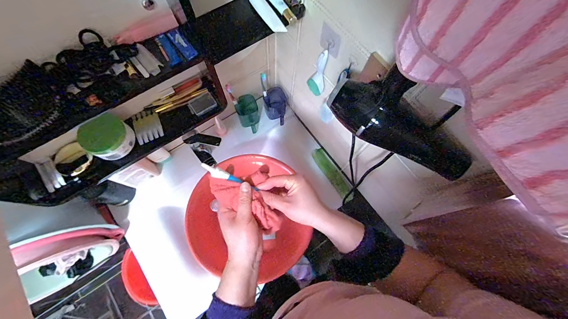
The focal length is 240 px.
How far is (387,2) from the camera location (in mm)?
351

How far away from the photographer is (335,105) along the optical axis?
1.383 feet

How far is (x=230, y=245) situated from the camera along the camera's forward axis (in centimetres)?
36.9

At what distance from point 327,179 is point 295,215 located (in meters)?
0.50

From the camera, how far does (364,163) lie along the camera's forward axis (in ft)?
2.30

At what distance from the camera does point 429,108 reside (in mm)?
395

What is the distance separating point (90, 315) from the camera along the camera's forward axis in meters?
1.57

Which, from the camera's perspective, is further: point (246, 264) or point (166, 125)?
point (166, 125)

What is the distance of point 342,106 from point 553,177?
28.3cm

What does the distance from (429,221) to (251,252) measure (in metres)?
0.28

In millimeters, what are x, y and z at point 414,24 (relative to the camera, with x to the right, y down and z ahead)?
(127, -131, 235)

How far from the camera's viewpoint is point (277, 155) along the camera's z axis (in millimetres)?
963

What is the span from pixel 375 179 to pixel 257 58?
20.81 inches

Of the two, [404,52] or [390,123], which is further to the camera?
[390,123]

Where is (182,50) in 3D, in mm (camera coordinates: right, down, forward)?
(-182, -195, 430)

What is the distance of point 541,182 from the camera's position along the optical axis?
17.3cm

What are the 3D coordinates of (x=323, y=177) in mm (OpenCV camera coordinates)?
(144, 63, 873)

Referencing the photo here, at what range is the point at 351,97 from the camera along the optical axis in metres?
0.41

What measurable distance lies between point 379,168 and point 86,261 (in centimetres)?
98.0

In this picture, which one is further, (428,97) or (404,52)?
(428,97)

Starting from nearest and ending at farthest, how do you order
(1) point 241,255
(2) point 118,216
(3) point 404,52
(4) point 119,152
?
(3) point 404,52, (1) point 241,255, (4) point 119,152, (2) point 118,216

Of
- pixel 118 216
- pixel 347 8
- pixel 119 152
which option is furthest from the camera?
pixel 118 216

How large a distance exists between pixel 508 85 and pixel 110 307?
2.13m
